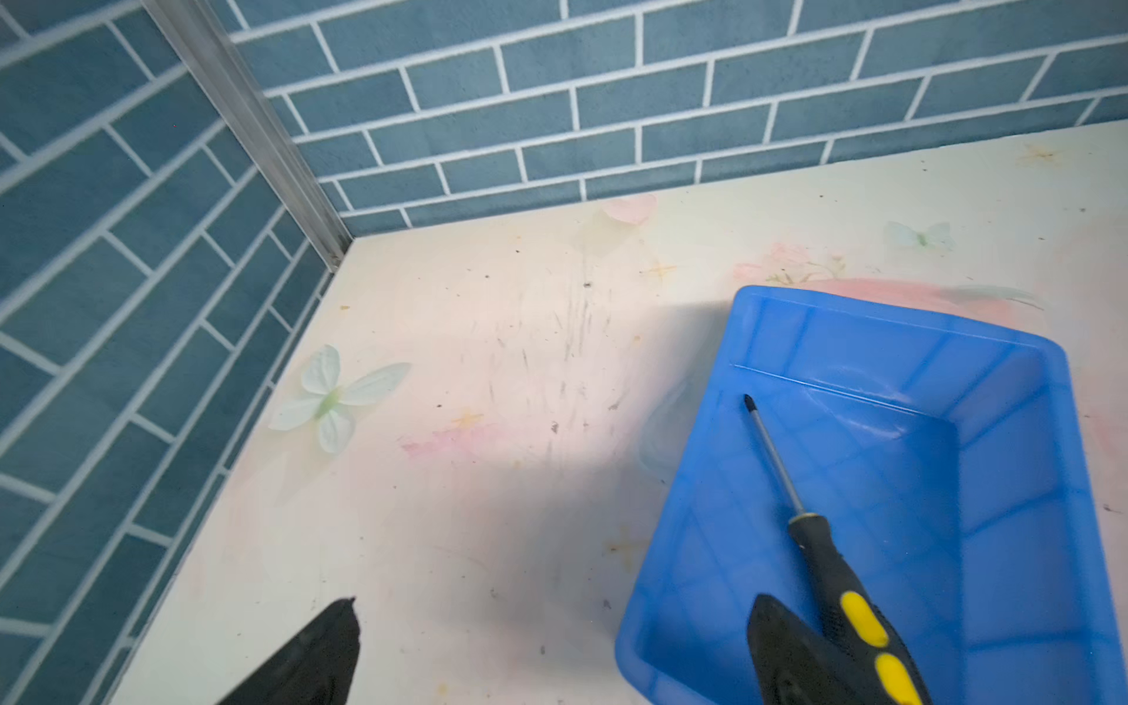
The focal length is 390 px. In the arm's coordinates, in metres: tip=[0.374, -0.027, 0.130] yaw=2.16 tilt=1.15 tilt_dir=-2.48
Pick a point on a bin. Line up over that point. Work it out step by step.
Bin: at (885, 342)
Where the gripper would land: (590, 659)
Error right in the picture ≈ 0.168 m
Error up in the picture ≈ 0.120 m
Picture right, in the arm's axes = (cos(yaw), sin(yaw)) = (cos(2.16), sin(2.16)) = (-0.556, 0.831)
Picture up, in the arm's axes = (-sin(yaw), cos(yaw)) = (-0.831, -0.556)
Move = error right · picture right + error up · picture up = 0.168 · (-0.556, 0.831) + 0.120 · (-0.831, -0.556) = (-0.193, 0.073) m
New position = tip + move = (0.374, -0.027) + (-0.193, 0.073) = (0.181, 0.046) m
Length of the move = √((-0.193)² + 0.073²) = 0.206 m
Lined up already (within 0.02 m)? 0.206 ≥ 0.02, so no
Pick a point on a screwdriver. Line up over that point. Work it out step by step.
Screwdriver: at (817, 549)
Where the gripper would land: (590, 659)
Error right in the picture ≈ 0.109 m
Error up in the picture ≈ 0.034 m
Picture right, in the arm's axes = (cos(yaw), sin(yaw)) = (cos(2.16), sin(2.16)) = (-0.556, 0.831)
Picture up, in the arm's axes = (-sin(yaw), cos(yaw)) = (-0.831, -0.556)
Move = error right · picture right + error up · picture up = 0.109 · (-0.556, 0.831) + 0.034 · (-0.831, -0.556) = (-0.089, 0.072) m
New position = tip + move = (0.374, -0.027) + (-0.089, 0.072) = (0.285, 0.045) m
Length of the move = √((-0.089)² + 0.072²) = 0.114 m
Lined up already (within 0.02 m)? 0.114 ≥ 0.02, so no
